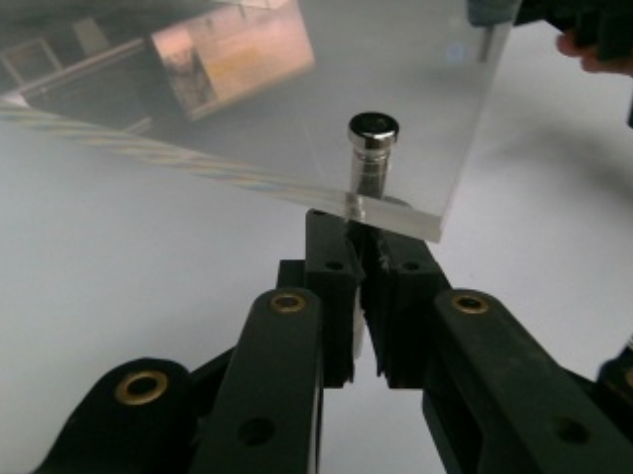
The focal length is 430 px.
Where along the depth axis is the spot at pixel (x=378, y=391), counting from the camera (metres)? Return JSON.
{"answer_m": 0.150}
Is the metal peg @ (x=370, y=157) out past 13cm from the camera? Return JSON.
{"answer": false}
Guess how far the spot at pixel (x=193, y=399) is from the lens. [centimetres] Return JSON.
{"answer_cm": 6.3}
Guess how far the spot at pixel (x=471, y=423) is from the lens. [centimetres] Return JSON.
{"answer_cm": 6.9}
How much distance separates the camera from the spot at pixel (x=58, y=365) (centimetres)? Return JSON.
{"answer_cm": 12.9}
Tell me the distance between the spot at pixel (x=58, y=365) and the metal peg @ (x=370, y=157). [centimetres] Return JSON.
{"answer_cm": 11.1}
